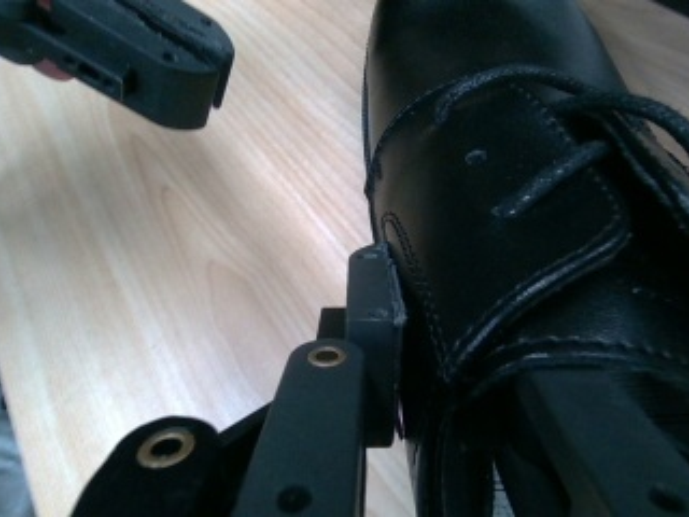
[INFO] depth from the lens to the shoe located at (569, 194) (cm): 8
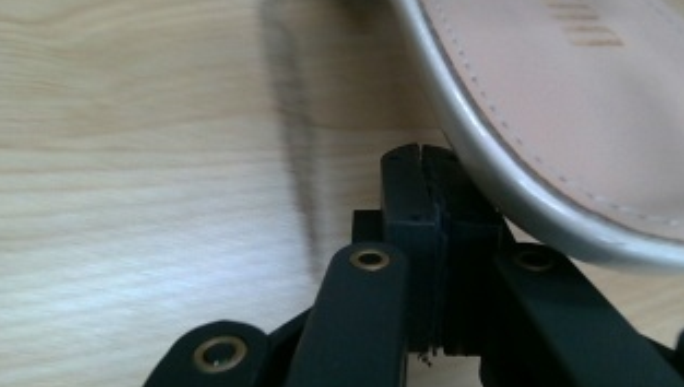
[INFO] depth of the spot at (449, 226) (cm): 8
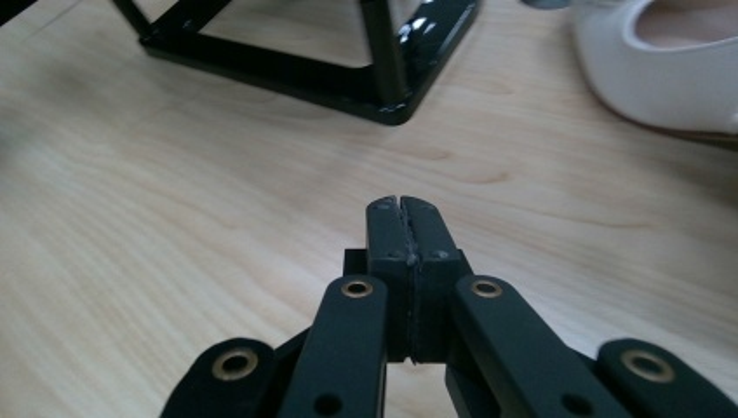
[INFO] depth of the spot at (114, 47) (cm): 36
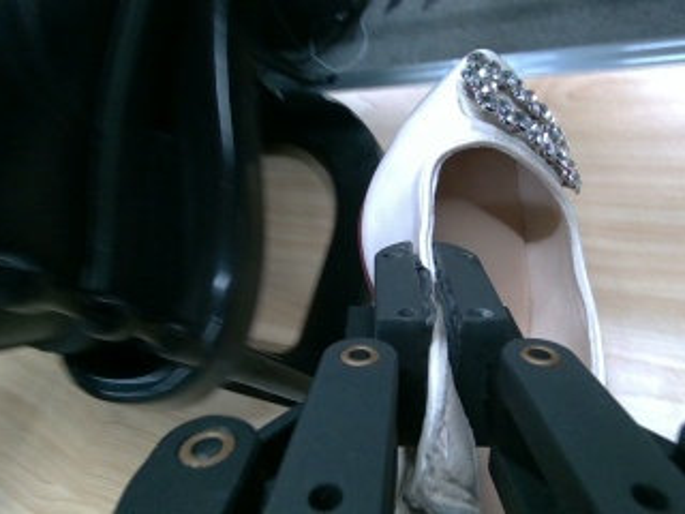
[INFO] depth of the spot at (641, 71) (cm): 26
